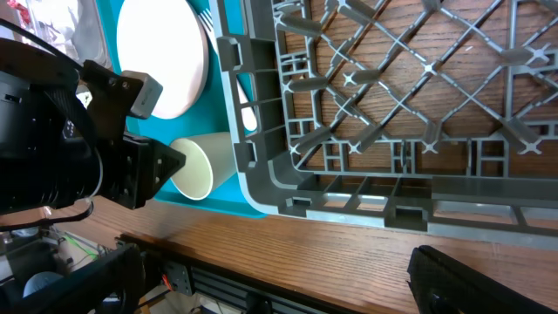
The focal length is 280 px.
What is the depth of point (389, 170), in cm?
28.9
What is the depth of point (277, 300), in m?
0.424
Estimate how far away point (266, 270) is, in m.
0.443
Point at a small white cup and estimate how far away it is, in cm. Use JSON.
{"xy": [207, 169], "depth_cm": 31.9}
